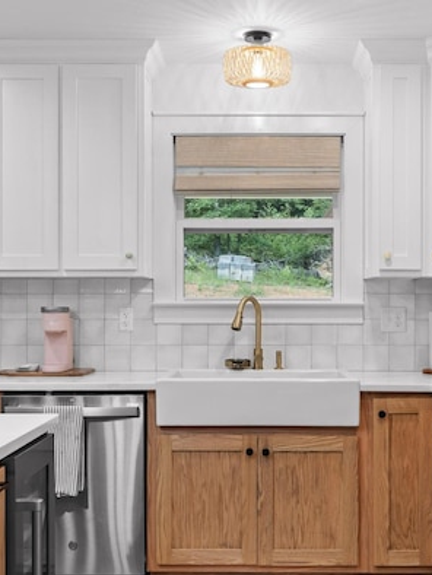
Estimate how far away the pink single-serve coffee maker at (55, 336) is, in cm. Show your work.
Endpoints: (57, 306), (57, 373)
Real size: about 31.3 cm
Size in pixels = 373 - 306 = 67 px
Focal length: about 790 px
Distance = focal length * real size / size in pixels = 790 * 31.3 / 67 = 369.1 cm
